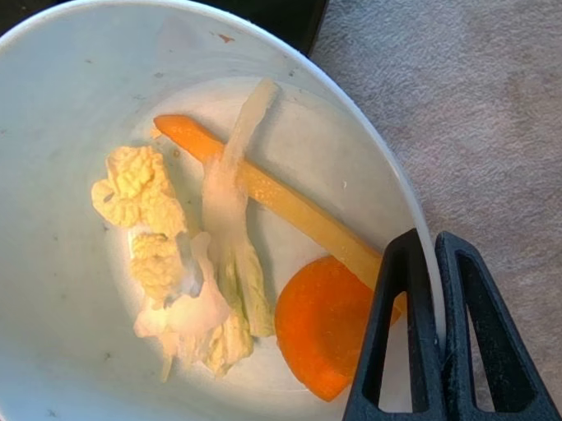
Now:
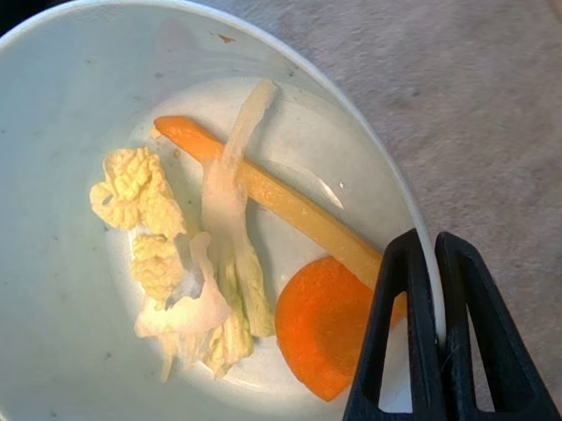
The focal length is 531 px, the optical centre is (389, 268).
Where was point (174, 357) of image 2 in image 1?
moved
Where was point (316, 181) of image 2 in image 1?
moved
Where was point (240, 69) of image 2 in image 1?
moved
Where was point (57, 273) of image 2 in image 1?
moved
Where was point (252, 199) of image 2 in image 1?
moved
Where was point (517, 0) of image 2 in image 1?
out of view
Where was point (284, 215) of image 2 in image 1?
moved
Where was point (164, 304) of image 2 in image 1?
moved
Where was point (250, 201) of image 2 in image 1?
moved
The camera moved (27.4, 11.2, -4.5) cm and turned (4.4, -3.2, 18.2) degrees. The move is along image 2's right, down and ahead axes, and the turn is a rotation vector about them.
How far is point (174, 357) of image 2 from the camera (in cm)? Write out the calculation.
Match in image 1: it moved, so can't triangulate
Estimated depth ≈ 16.4 cm
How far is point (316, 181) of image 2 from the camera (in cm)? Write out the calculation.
Match in image 1: it moved, so can't triangulate
Estimated depth ≈ 14.5 cm
